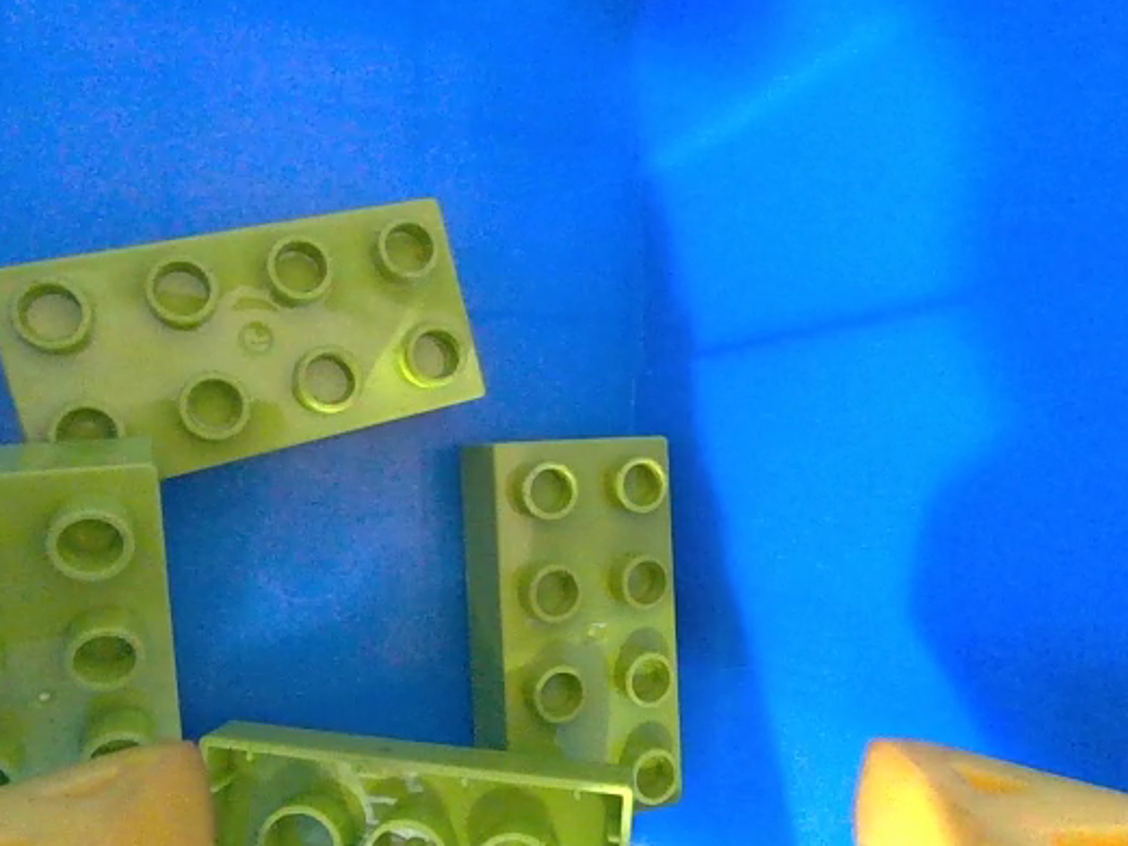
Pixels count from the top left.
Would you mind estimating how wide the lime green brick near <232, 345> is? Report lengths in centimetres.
Maybe 3.0 centimetres.

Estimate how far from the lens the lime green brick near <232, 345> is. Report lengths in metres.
0.116 metres from the camera.

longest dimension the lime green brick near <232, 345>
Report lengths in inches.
Roughly 2.4 inches at its longest.

